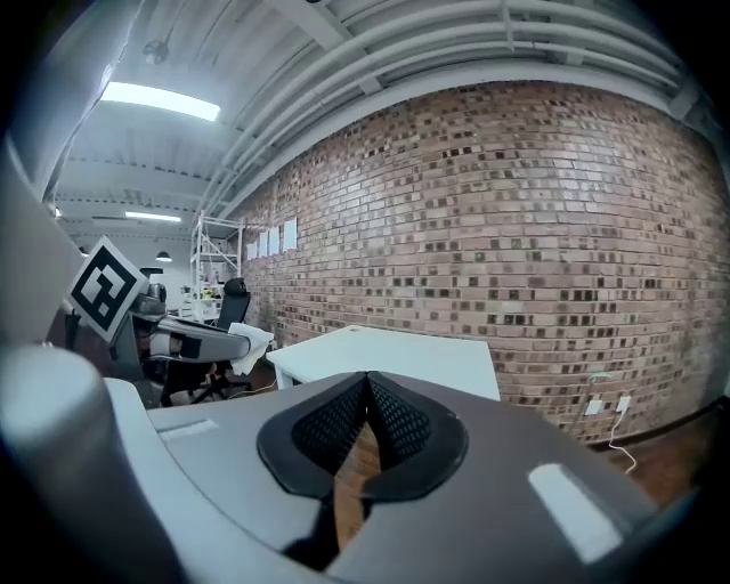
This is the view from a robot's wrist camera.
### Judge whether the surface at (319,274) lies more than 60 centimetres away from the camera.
Yes

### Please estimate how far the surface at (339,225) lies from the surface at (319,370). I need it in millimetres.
984 millimetres

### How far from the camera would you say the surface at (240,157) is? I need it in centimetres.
155.2 centimetres

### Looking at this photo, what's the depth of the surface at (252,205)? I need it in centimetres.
207.5 centimetres

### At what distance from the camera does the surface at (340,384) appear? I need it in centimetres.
8.8 centimetres

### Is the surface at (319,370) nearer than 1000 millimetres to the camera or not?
Yes

